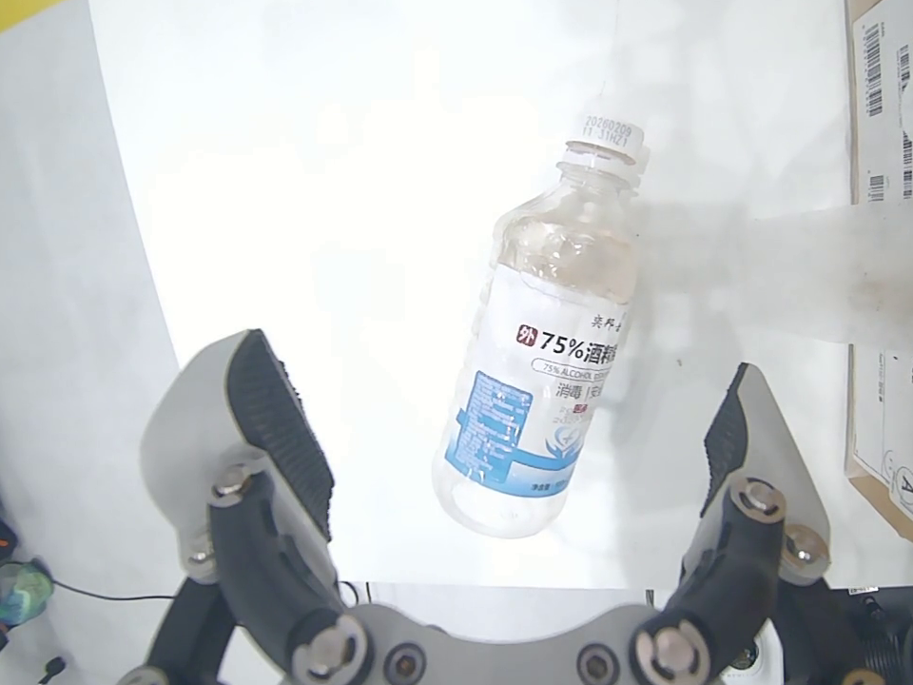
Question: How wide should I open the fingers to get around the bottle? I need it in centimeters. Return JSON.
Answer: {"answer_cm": 5.7}

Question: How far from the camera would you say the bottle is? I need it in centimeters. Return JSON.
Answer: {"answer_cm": 17.0}

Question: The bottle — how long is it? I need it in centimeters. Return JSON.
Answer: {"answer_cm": 17.3}

